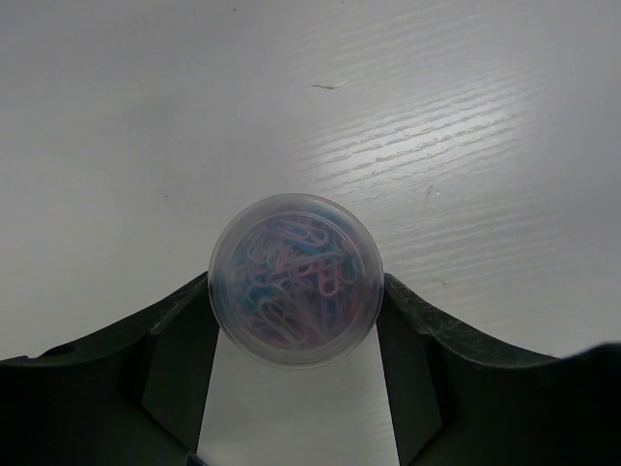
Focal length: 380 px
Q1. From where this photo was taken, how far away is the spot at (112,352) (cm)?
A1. It's roughly 7.0 cm from the lens.

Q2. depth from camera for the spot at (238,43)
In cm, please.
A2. About 18.1 cm.

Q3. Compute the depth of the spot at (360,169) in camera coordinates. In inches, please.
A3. The spot at (360,169) sits about 6.9 in away.

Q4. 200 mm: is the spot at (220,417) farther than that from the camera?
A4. No

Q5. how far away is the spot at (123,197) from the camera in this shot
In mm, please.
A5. That's 186 mm.

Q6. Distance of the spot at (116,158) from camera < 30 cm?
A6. Yes

